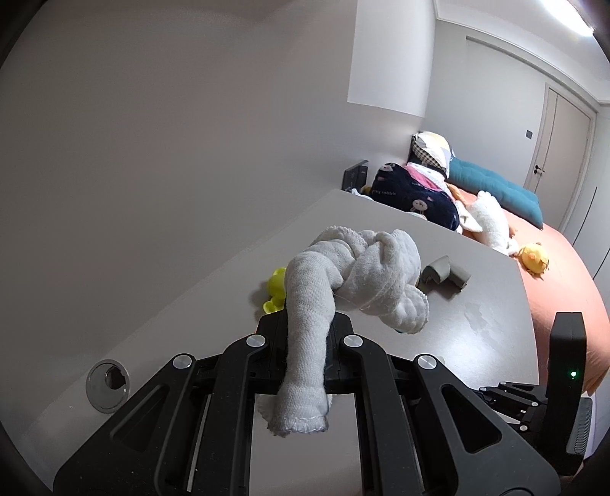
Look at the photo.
Q1. Tell me if the spot at x=140, y=338 is nearer to the camera than 0.3 feet. Yes or no?
A1. No

Q2. Tell me if the spot at x=336, y=441 is nearer to the camera than 0.8 feet. Yes or no?
A2. Yes

Q3. Tell me if the spot at x=445, y=74 is nearer to the camera than 3 feet. Yes or no?
A3. No

Q4. Tell me if the spot at x=231, y=252 is nearer to the camera than 1.7 feet. Yes or no?
A4. Yes

Q5. Tell me if the spot at x=420, y=164 is nearer to the camera than 10 feet. Yes or no?
A5. Yes

Q6. Tell me if the spot at x=416, y=166 is nearer to the camera than 9 feet. Yes or no?
A6. Yes

Q7. how far away is the spot at x=472, y=89 from the camera in this shot
In feet, please. A rough figure will do. Reply in plain English.
A7. 6 feet.

